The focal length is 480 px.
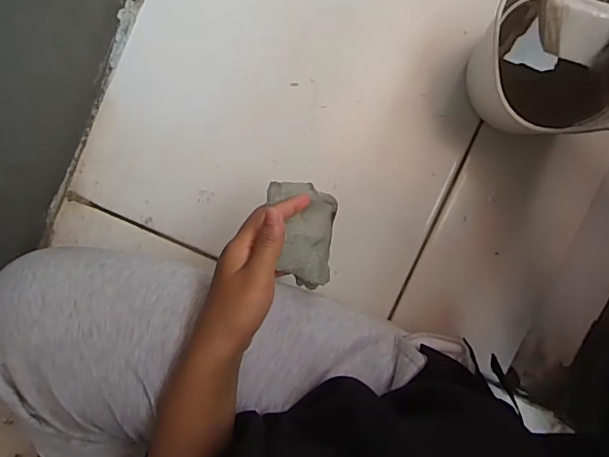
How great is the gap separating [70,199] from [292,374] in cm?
33.9

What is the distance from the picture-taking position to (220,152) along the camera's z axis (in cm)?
54.9

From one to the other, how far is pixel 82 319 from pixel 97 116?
27.9cm

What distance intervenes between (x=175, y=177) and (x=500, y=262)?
15.11 inches

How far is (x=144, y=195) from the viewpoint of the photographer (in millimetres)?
559

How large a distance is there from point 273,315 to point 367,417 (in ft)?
0.52

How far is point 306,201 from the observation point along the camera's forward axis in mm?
409

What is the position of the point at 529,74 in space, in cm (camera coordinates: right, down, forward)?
(25.0, -17.2, 53.9)

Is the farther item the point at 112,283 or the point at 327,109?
the point at 327,109

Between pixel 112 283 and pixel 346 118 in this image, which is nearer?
pixel 112 283

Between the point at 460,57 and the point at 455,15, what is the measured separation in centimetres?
4.7

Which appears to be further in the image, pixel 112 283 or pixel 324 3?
pixel 324 3

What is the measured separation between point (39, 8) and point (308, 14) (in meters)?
0.27

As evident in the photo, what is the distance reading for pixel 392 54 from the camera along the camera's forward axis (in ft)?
1.76

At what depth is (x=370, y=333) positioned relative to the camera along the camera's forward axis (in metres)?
0.45

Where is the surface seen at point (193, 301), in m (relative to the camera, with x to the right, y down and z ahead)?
(-0.090, 0.059, 0.395)

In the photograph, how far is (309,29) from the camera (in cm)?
53.8

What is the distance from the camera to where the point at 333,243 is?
0.55m

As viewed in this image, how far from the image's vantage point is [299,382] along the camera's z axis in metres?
0.40

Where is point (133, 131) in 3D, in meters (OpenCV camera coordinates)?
(-0.195, -0.110, 0.550)

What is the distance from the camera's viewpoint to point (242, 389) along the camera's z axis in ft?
1.29
